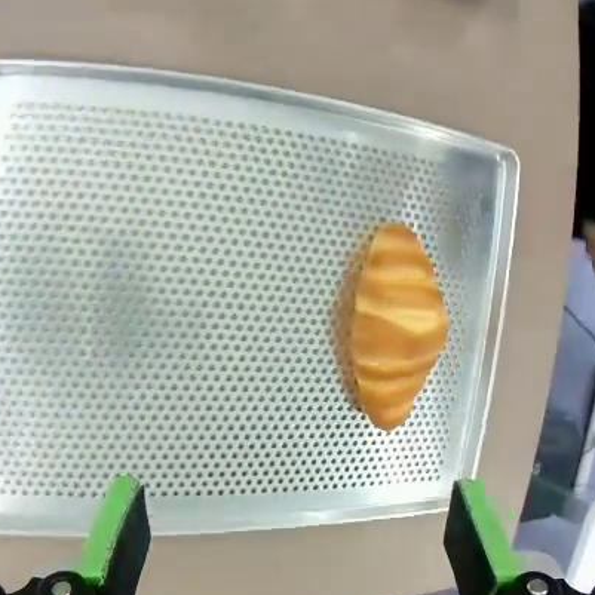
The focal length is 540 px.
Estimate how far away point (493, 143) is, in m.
0.384
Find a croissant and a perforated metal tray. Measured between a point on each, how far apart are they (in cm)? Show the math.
Croissant: pixel (399, 318), depth ≈ 34.0 cm
Perforated metal tray: pixel (158, 229), depth ≈ 32.6 cm
Difference in the image plane ≈ 16.3 cm
Depth difference = 34.0 − 32.6 = 1.4 cm
Straight-line distance = √(difference in the image plane² + depth difference²) = √(16.3² + 1.4²) = 16.4 cm
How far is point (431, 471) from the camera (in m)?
0.428
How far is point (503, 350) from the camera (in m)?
0.434
